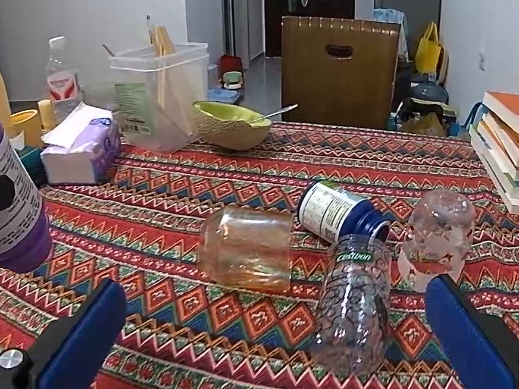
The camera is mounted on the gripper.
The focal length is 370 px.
<question>If the blue-capped bottle near (338, 212) and the amber jar traded places, would the amber jar then be on the left or right of the blue-capped bottle near (338, 212) in the photo?</question>
<answer>right</answer>
<question>If you average the pixel positions of the amber jar and the blue-capped bottle near (338, 212), is the result to the left or right of the amber jar?</question>
<answer>right</answer>
<question>Moving sideways, through which edge could the plastic box near (159, 96) leave the frame only after the longer trip: right or left?</question>
<answer>right</answer>
